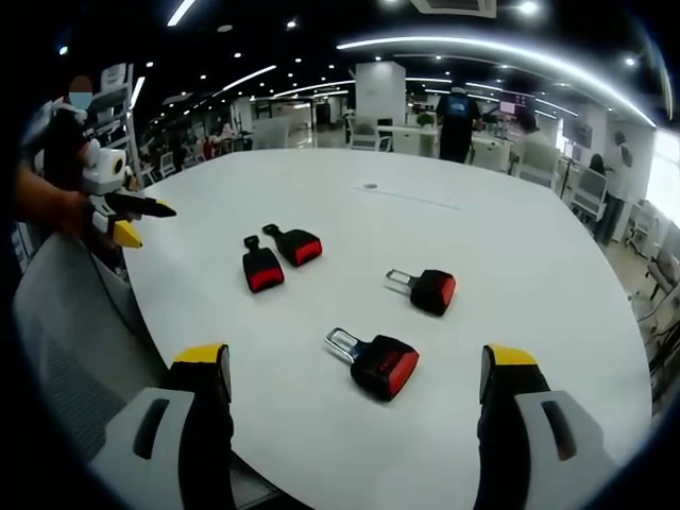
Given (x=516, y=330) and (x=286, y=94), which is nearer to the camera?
(x=516, y=330)

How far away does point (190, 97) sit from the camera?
13.618 feet

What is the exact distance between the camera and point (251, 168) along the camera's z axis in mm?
1043

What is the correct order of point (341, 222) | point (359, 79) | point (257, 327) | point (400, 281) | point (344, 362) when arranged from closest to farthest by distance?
point (344, 362)
point (257, 327)
point (400, 281)
point (341, 222)
point (359, 79)

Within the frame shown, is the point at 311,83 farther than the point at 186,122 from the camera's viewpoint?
Yes

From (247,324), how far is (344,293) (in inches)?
5.04

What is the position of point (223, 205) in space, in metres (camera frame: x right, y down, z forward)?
(-0.370, -0.139, 0.598)

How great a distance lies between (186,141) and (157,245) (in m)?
6.196

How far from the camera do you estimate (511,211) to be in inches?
19.24

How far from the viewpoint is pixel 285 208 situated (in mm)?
530

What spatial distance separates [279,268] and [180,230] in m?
0.417

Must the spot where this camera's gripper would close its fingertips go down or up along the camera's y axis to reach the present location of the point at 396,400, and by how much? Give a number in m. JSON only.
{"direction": "down", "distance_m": 0.068}

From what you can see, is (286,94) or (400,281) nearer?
(400,281)

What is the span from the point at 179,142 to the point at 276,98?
3.103 meters

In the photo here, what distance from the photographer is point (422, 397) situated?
161 mm

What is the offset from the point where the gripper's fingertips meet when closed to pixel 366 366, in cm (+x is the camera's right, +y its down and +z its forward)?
(1.2, 3.4, 4.5)

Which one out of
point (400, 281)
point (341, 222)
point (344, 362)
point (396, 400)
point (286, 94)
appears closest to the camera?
point (396, 400)

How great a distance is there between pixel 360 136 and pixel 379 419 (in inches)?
121.50

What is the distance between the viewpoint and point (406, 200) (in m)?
0.544

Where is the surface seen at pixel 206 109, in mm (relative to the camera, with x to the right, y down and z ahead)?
(-3971, -4026, 4516)

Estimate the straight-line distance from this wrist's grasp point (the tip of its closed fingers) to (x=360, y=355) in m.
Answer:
0.065

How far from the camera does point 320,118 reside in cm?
557.5

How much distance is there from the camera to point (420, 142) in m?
2.413

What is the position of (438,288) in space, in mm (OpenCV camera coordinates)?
(104, 42, 239)

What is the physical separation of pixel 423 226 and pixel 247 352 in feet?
1.216

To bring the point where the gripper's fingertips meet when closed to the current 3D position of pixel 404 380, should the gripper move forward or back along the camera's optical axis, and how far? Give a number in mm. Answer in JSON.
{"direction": "forward", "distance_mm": 42}

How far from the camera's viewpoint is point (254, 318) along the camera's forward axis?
0.249m
